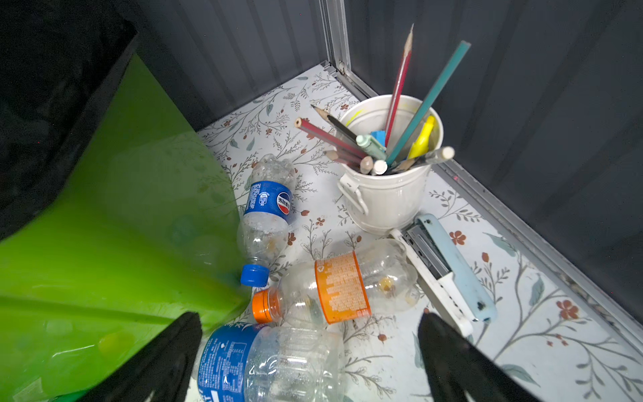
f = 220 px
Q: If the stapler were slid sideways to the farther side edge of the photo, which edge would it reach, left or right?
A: Left
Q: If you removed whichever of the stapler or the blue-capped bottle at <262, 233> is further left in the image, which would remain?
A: The stapler
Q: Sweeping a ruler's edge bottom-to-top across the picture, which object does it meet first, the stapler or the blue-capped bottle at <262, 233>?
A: The stapler
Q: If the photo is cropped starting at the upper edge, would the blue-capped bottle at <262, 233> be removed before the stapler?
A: Yes
